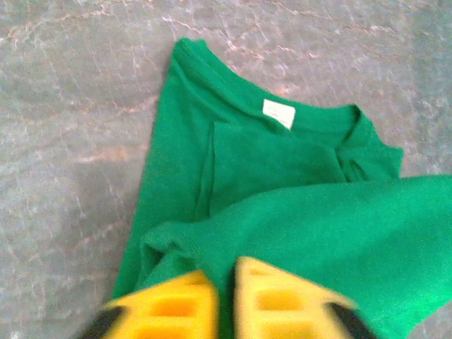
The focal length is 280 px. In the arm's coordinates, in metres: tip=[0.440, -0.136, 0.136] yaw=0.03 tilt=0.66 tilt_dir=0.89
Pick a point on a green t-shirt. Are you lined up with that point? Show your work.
Green t-shirt: pixel (236, 158)
Where the gripper would land, going straight down: (155, 225)
Offset right in the image: about 0.062 m
Offset up in the image: about 0.047 m
Image right, in the arm's axes = (cos(yaw), sin(yaw)) = (cos(0.03), sin(0.03)) = (1.000, 0.030)
Image up, in the arm's axes = (-sin(yaw), cos(yaw)) = (-0.030, 1.000)
Move = offset right * image right + offset up * image up = 0.062 * (1.000, 0.030) + 0.047 * (-0.030, 1.000) = (0.061, 0.049) m
New position = tip + move = (0.440, -0.136) + (0.061, 0.049) = (0.501, -0.087) m
Distance to move = sqrt(0.061^2 + 0.049^2) = 0.078 m
Lined up (within 0.02 m)? 0.078 >= 0.02, so no
